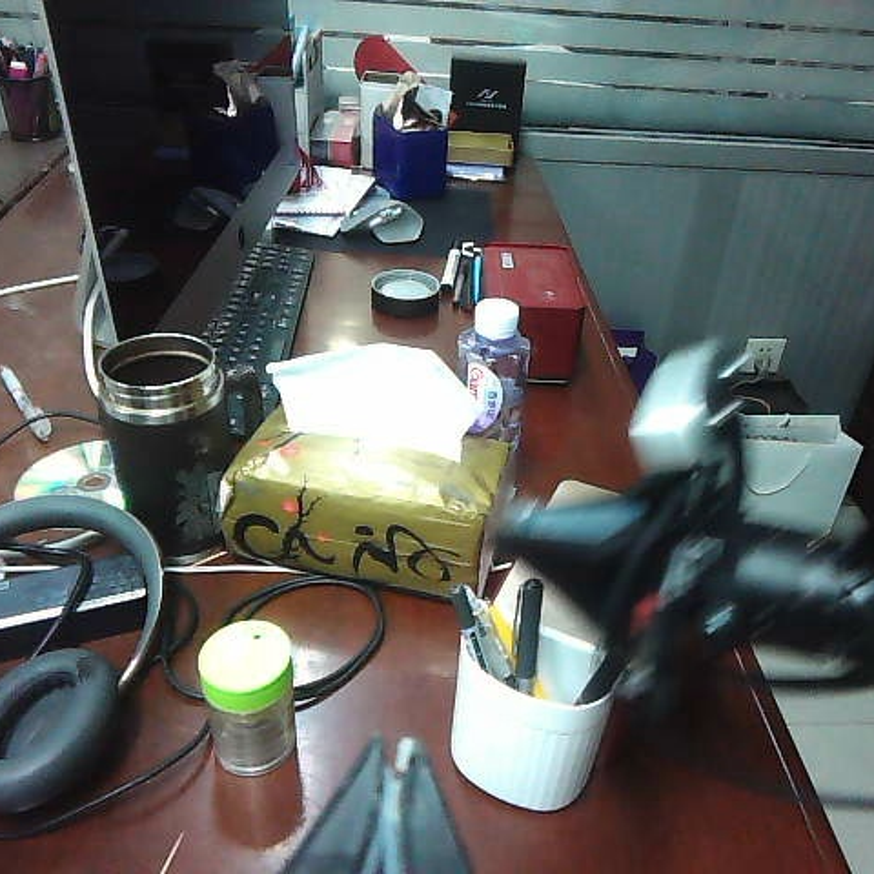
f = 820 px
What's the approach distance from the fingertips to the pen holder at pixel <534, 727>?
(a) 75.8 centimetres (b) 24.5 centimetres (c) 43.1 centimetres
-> (b) 24.5 centimetres
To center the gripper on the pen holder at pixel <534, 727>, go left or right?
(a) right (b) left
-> (a) right
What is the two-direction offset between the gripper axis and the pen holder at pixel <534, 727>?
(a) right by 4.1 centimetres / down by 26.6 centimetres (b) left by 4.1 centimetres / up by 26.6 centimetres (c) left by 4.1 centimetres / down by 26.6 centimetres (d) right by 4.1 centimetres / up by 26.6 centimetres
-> (a) right by 4.1 centimetres / down by 26.6 centimetres
